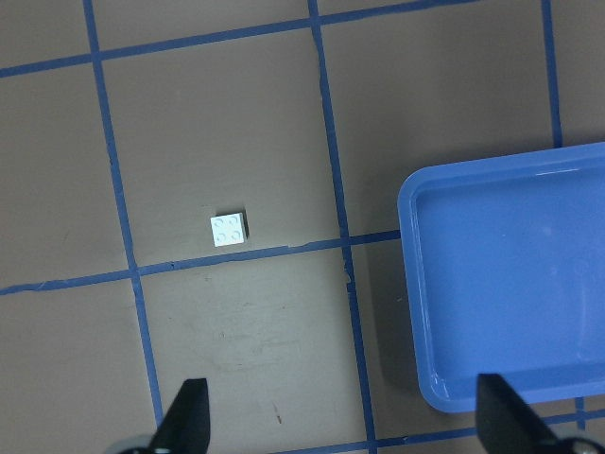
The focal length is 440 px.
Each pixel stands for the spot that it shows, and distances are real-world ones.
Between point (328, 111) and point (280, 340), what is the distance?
0.860ft

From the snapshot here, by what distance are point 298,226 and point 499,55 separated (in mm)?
283

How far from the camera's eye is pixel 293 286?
49.4cm

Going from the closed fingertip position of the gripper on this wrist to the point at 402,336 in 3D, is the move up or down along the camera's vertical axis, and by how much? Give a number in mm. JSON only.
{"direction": "down", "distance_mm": 64}

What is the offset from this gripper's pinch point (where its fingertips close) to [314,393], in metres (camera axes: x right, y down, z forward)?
(-0.002, 0.132, 0.344)

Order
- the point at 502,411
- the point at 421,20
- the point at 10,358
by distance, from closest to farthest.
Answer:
the point at 502,411 → the point at 421,20 → the point at 10,358

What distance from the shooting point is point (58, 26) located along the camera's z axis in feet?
1.553

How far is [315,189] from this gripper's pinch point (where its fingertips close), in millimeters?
339

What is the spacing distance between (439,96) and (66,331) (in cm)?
49.4

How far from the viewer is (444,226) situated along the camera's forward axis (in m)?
0.483

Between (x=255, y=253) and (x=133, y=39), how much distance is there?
26.7 centimetres

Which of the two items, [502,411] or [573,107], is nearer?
[502,411]

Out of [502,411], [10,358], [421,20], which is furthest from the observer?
[10,358]

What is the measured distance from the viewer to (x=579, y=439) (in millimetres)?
104

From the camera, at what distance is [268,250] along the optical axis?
0.490m

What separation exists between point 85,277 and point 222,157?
0.208m

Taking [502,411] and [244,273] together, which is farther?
[244,273]

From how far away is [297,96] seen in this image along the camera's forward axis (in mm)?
475

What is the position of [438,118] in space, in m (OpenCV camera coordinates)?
(0.144, -0.119, 0.474)

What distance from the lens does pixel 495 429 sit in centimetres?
13.0

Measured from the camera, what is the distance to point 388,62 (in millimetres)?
470

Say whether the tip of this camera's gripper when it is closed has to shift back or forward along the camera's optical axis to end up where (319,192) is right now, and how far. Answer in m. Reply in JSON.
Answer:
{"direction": "forward", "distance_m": 0.323}

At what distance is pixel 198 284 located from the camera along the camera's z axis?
19.50 inches

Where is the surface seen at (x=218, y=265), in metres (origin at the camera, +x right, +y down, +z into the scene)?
(-0.097, 0.041, 0.493)

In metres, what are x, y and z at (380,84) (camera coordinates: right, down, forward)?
(0.081, -0.155, 0.472)

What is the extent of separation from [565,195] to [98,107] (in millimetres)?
519

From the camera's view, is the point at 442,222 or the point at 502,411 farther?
the point at 442,222
